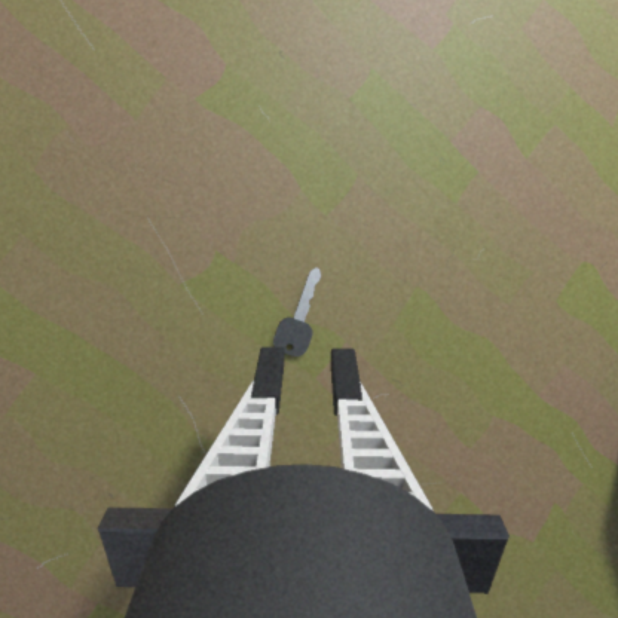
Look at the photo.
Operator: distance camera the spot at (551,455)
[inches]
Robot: 10.1 in, roughly.
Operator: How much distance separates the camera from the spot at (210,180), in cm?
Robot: It's about 20.8 cm away.
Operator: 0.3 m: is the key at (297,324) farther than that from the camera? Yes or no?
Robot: No
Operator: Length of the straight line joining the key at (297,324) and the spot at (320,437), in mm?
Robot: Looks like 65 mm.
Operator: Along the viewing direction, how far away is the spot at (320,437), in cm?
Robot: About 22.8 cm.
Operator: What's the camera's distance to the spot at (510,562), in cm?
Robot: Somewhere near 25.5 cm.
